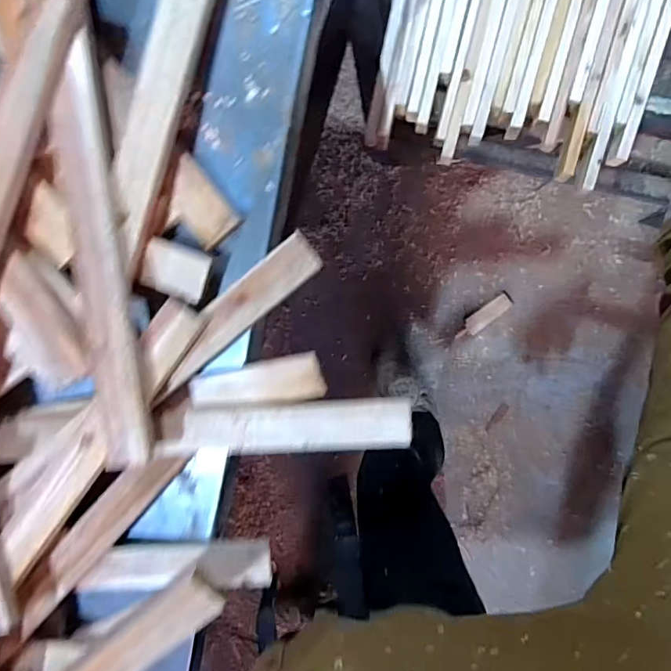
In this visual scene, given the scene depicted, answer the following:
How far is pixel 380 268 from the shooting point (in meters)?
1.179

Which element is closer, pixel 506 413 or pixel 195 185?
pixel 195 185

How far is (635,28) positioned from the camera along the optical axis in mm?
595

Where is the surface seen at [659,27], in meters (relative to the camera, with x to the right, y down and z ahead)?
(0.392, -0.372, 0.592)

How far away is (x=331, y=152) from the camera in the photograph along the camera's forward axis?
116.7 centimetres

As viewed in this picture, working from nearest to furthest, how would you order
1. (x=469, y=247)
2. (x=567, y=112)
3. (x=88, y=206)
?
(x=88, y=206) → (x=567, y=112) → (x=469, y=247)

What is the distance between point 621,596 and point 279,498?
3.664 feet

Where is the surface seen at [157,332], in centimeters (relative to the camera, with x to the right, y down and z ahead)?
(-16.2, -0.3, 45.9)

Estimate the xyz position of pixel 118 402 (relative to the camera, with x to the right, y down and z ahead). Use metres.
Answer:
(-0.194, 0.060, 0.450)

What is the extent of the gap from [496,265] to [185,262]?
83.2 cm

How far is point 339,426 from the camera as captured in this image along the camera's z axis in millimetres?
460

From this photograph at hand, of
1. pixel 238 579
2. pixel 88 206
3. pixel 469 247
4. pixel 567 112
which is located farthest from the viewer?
pixel 469 247

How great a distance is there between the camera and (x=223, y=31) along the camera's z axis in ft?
1.532

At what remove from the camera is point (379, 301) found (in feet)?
3.897

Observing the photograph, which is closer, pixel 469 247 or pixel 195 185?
pixel 195 185

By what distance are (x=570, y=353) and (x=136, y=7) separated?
1.054 metres

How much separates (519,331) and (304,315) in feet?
1.683

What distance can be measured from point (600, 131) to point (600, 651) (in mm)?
602

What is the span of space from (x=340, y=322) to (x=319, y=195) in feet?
1.005

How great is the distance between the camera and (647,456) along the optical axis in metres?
0.318

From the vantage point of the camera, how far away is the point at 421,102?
643mm

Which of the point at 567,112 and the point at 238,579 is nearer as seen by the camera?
the point at 238,579

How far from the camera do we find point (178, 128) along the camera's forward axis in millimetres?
465
